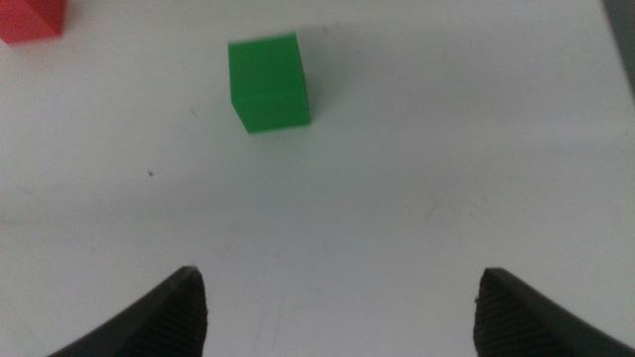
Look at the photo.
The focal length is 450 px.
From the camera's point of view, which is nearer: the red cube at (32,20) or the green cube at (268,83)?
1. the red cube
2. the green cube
2. the green cube
